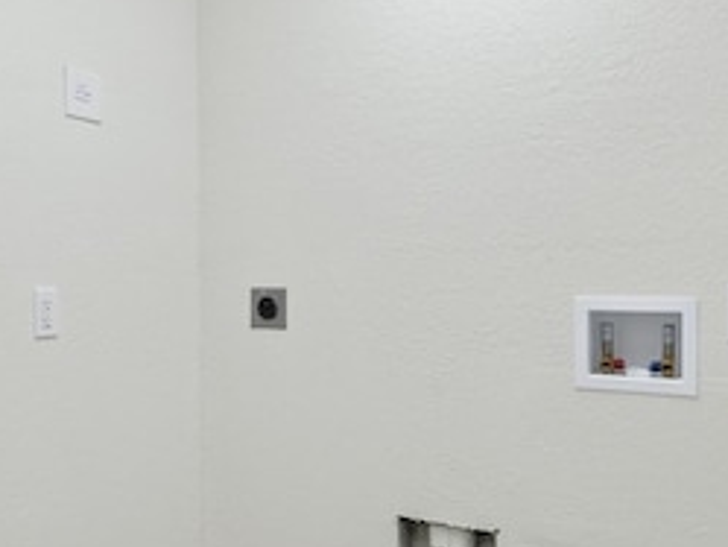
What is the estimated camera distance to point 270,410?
2173 millimetres

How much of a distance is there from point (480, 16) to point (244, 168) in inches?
28.5

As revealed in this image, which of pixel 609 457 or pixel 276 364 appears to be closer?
pixel 609 457

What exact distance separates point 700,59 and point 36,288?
4.86 ft

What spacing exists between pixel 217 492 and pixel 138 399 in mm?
400

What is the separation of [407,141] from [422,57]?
20 cm

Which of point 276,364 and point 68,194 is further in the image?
point 276,364

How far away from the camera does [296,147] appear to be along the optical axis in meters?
2.15

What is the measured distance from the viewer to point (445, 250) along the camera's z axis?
1973mm

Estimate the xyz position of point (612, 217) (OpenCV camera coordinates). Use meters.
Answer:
(0.50, -0.12, 1.82)

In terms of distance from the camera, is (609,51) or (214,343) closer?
(609,51)

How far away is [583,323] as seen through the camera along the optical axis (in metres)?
1.84

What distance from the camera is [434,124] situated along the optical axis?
199 centimetres

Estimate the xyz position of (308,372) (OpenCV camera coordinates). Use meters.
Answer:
(-0.16, 0.27, 2.12)

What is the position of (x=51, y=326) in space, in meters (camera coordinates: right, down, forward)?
(-0.74, 0.12, 1.77)

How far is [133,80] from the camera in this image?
2049 mm

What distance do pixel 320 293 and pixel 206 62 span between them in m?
0.77

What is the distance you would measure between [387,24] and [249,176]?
21.0 inches

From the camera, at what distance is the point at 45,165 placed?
1.77 m

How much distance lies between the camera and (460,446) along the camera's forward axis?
6.41ft

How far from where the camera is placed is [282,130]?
2164 millimetres
